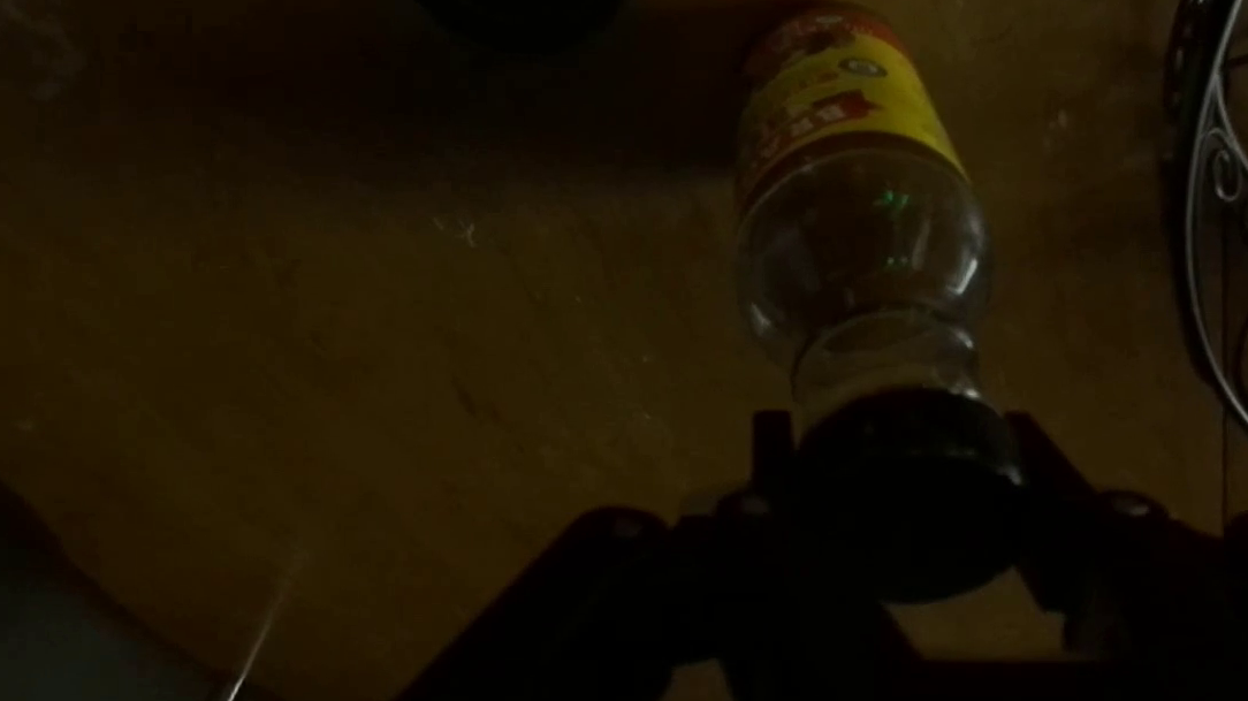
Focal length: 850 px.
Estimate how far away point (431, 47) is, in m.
0.286
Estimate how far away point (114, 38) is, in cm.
28.7
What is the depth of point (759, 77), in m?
0.252
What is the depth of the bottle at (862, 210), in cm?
19.2
